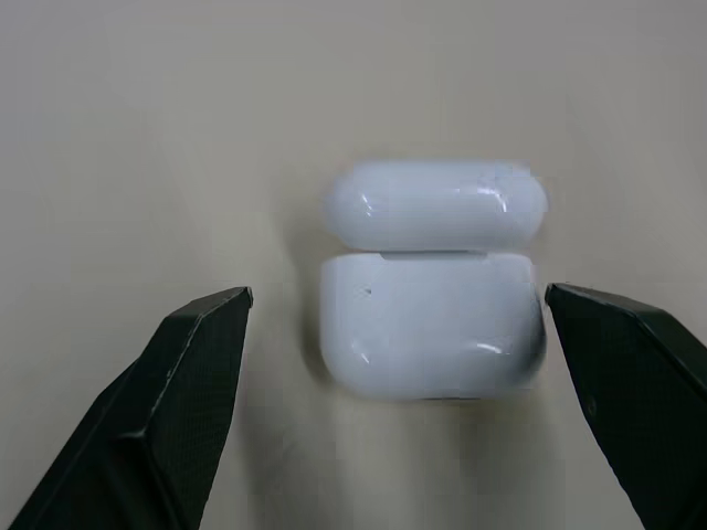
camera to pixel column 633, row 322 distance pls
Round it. 7 centimetres from the camera.
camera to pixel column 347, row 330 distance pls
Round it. 9 centimetres from the camera.
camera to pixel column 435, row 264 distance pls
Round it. 10 centimetres from the camera.
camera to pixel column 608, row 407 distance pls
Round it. 8 centimetres from the camera.
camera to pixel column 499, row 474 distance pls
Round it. 10 centimetres from the camera.
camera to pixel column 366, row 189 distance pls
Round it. 10 centimetres from the camera.
